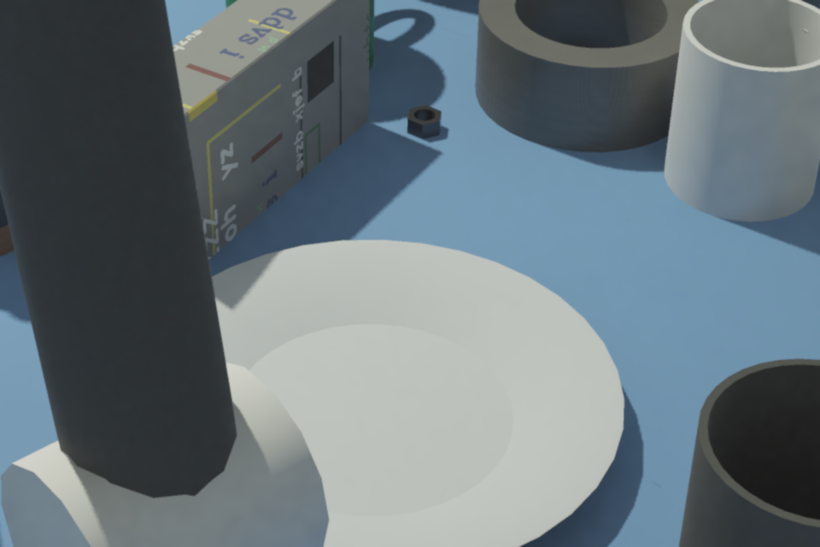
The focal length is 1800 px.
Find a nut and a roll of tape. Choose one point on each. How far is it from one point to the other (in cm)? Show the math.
Nut: pixel (424, 121), depth ≈ 87.9 cm
Roll of tape: pixel (580, 79), depth ≈ 85.2 cm
Offset in the image plane ≈ 7.6 cm
Depth offset = 87.9 - 85.2 = 2.7 cm
Distance = sqrt(offset in the image plane^2 + depth offset^2) = sqrt(7.6^2 + 2.7^2) = 8.1 cm
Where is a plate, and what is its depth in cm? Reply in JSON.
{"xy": [427, 389], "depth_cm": 73.0}
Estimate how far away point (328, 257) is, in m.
0.780
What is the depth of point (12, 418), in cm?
71.7
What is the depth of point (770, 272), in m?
0.803
